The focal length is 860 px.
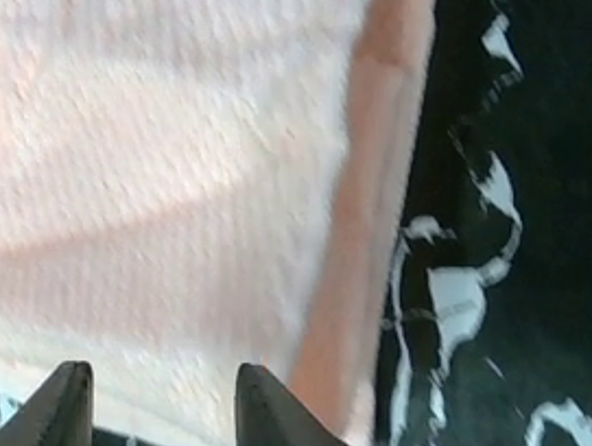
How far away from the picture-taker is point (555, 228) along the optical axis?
0.208 m

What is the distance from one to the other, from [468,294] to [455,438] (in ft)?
0.124

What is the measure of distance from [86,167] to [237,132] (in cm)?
5.3

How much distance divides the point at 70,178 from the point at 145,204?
0.028 m

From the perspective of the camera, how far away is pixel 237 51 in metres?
0.198

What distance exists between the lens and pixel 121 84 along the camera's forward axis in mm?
218

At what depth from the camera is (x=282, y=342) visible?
0.206 m

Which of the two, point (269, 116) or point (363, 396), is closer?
point (269, 116)

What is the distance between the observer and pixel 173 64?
0.208 m

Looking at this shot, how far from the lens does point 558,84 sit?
20.5 cm

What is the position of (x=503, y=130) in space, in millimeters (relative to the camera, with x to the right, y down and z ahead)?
(48, -21, 211)

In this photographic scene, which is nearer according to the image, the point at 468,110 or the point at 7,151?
the point at 468,110

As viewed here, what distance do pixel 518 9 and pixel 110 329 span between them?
122mm

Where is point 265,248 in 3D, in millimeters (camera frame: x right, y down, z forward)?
(-8, 6, 204)

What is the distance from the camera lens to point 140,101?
0.216m

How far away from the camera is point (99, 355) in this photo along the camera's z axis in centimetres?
21.3

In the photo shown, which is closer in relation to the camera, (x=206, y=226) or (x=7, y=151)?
(x=206, y=226)

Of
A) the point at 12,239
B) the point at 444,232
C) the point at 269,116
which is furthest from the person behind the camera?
the point at 12,239

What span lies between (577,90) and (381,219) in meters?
0.053

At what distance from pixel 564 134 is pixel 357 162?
4.7 cm

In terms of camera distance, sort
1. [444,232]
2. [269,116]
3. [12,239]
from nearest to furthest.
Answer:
[269,116]
[444,232]
[12,239]

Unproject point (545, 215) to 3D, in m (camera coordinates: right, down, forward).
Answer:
(0.057, -0.001, 0.209)

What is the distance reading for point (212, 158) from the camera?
208 mm
